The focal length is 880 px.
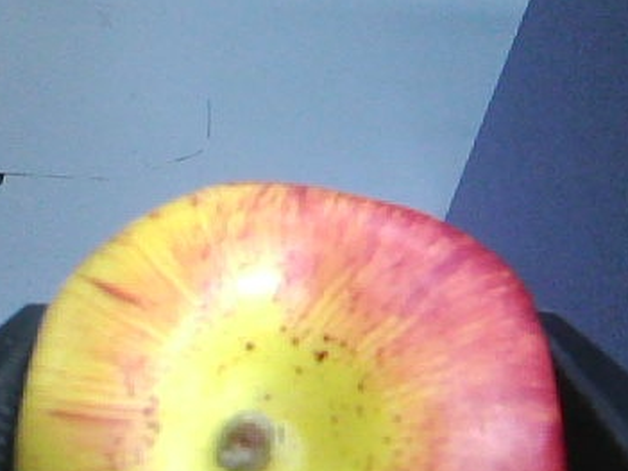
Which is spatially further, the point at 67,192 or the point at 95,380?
the point at 67,192

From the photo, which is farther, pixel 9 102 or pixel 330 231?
pixel 9 102

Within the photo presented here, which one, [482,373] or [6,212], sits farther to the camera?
[6,212]

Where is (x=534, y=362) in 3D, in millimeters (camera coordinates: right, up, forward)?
(25, -14, 101)

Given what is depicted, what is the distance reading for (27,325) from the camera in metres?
0.108

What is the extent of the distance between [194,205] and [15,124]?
4.682 ft

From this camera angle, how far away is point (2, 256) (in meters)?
1.310

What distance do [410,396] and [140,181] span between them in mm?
1340

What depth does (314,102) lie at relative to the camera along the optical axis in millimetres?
1520

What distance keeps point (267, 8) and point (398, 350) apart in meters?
1.601

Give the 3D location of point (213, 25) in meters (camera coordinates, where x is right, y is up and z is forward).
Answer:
(-0.185, 0.386, 1.599)

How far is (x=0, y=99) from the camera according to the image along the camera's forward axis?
146.9 centimetres

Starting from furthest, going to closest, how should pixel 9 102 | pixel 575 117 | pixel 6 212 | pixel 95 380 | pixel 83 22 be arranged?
1. pixel 83 22
2. pixel 9 102
3. pixel 6 212
4. pixel 575 117
5. pixel 95 380

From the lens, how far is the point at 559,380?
10.2cm

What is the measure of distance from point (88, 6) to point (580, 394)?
5.346ft

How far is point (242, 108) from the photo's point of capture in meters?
1.502

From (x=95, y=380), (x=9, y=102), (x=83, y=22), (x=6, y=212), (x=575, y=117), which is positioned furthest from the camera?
(x=83, y=22)

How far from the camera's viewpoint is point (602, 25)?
794 mm

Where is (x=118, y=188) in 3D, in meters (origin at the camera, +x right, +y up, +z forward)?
(-0.309, 0.073, 1.393)

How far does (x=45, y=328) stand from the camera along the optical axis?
10.4 centimetres

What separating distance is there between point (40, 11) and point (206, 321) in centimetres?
161.8

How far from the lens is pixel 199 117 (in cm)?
148.2

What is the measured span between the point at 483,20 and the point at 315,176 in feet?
1.642
